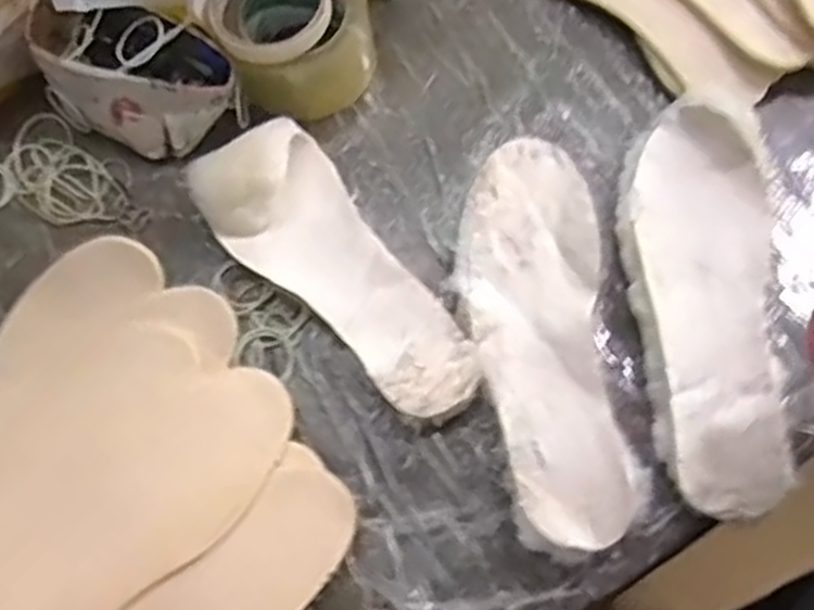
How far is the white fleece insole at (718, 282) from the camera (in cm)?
56.7
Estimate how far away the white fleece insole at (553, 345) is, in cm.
56.7
